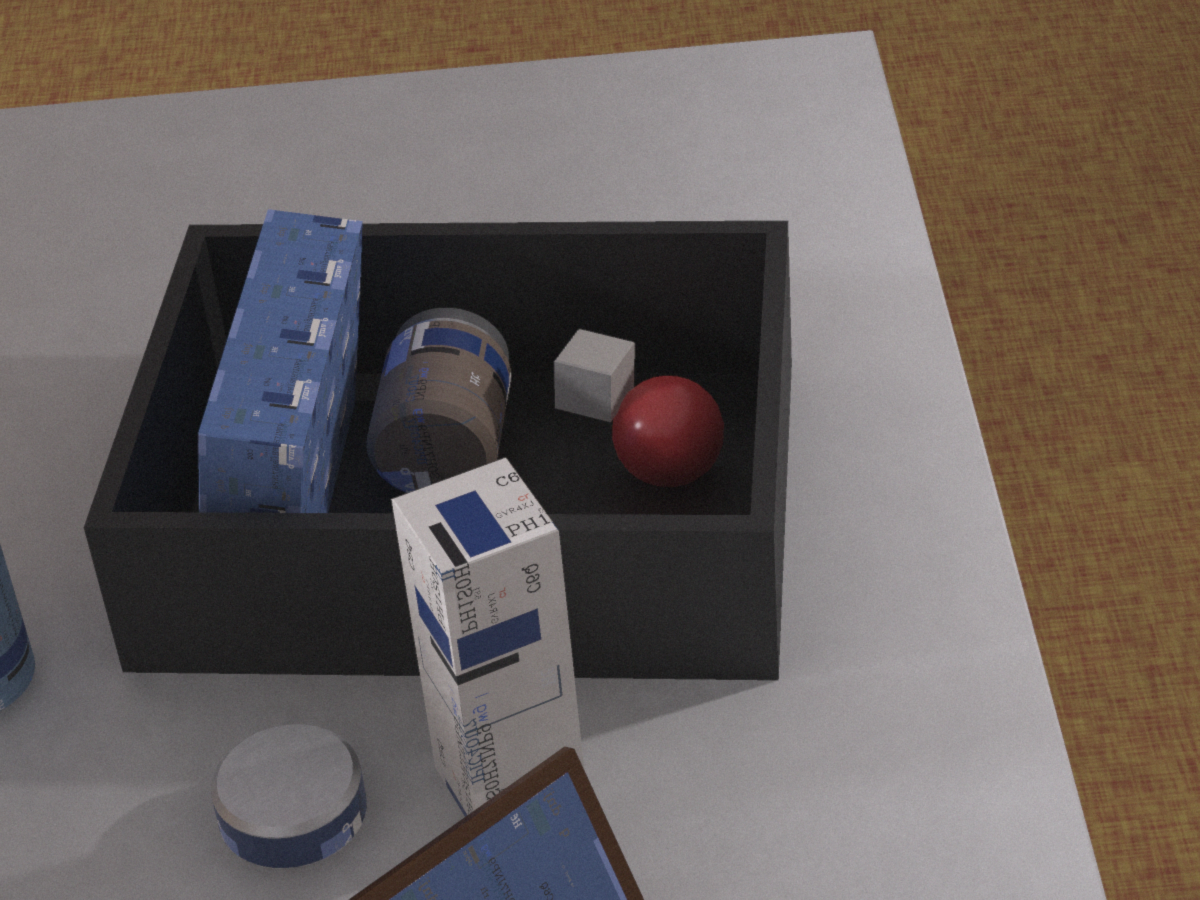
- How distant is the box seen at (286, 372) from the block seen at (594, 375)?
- Roughly 0.7 feet in a straight line.
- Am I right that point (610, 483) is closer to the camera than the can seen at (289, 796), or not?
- no
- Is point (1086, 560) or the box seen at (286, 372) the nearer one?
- The box seen at (286, 372) is closer.
